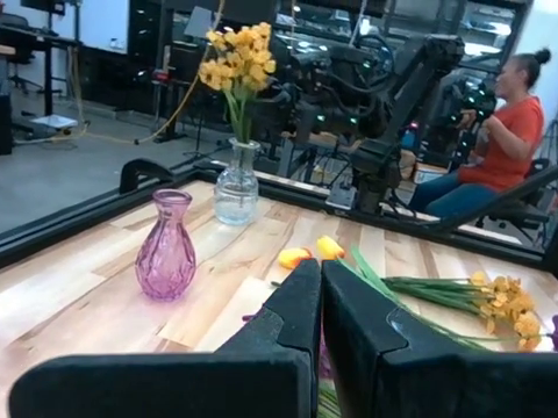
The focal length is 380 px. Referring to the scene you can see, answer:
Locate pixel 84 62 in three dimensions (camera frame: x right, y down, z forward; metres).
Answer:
(-2.458, -1.856, 4.779)

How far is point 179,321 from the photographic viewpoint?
1.211ft

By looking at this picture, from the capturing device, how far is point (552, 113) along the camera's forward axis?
417.2cm

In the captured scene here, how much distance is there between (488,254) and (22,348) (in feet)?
2.408

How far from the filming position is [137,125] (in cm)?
500.2

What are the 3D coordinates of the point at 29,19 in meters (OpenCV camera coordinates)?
(-2.354, -1.794, 3.575)

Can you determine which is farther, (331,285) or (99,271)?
(99,271)

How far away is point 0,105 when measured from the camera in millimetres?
2987

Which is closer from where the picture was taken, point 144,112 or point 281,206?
point 281,206

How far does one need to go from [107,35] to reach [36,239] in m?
5.006

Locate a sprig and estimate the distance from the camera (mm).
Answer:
(237, 60), 521 mm

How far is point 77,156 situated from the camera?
351.8 cm

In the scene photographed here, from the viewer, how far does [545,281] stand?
648 millimetres

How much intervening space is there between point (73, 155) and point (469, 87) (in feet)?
10.769

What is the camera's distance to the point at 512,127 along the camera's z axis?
1.931m

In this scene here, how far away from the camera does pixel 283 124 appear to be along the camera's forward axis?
0.545 metres

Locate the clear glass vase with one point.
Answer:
(236, 193)

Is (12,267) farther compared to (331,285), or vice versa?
(12,267)

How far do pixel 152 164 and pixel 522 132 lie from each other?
1.939m
